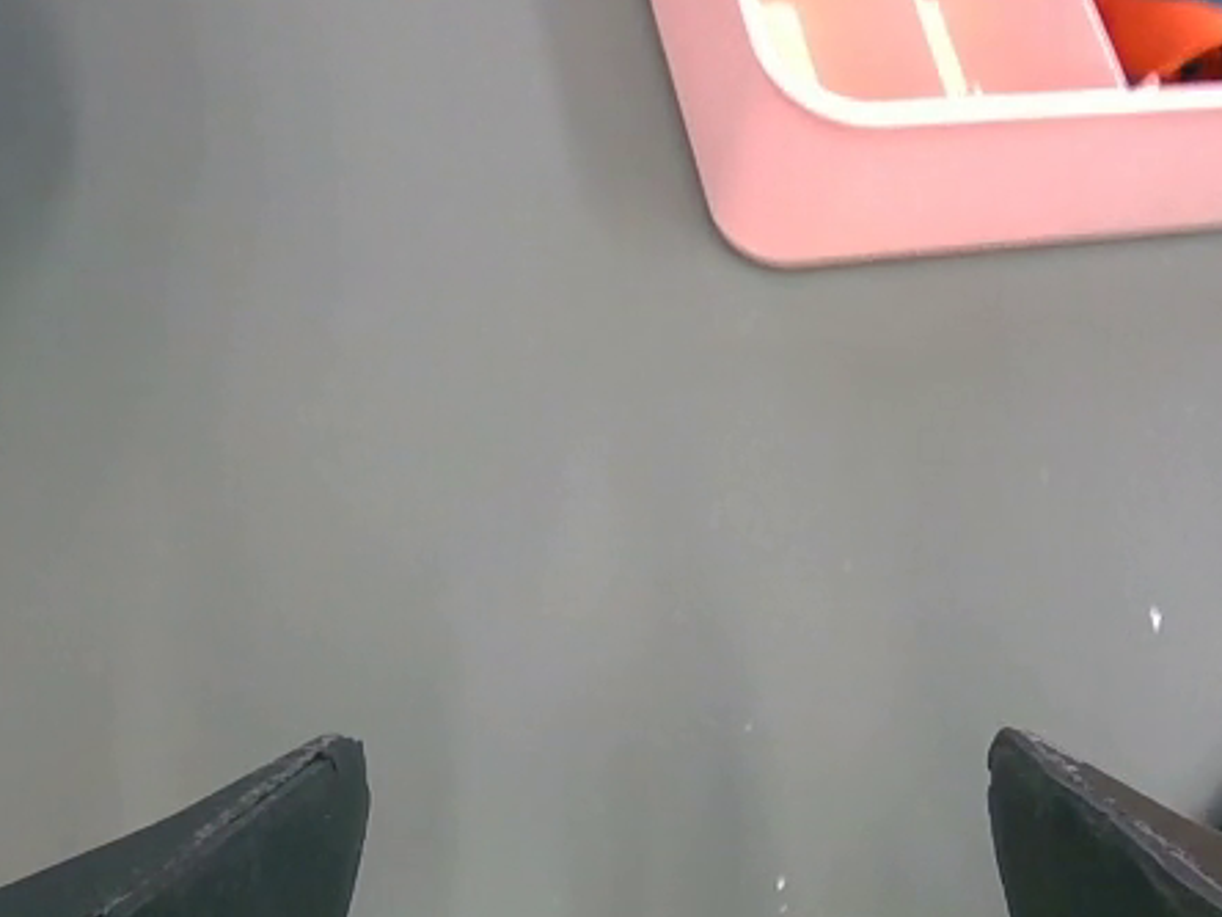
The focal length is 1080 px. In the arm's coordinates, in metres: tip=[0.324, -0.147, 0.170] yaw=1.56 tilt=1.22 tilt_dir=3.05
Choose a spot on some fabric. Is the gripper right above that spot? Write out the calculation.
Fabric: pixel (1182, 26)
Going straight down, the gripper lands at: (554, 878)
Offset right in the image ≈ 0.170 m
Offset up in the image ≈ 0.245 m
Image right, in the arm's axes = (cos(yaw), sin(yaw)) = (cos(1.56), sin(1.56)) = (0.011, 1.000)
Image up, in the arm's axes = (-sin(yaw), cos(yaw)) = (-1.000, 0.011)
Move = offset right · image right + offset up · image up = 0.170 · (0.011, 1.000) + 0.245 · (-1.000, 0.011) = (-0.243, 0.173) m
Target = tip + move = (0.324, -0.147) + (-0.243, 0.173) = (0.081, 0.026) m
Length of the move = √((-0.243)² + 0.173²) = 0.298 m
Lined up (within 0.02 m)? 0.298 ≥ 0.02, so no
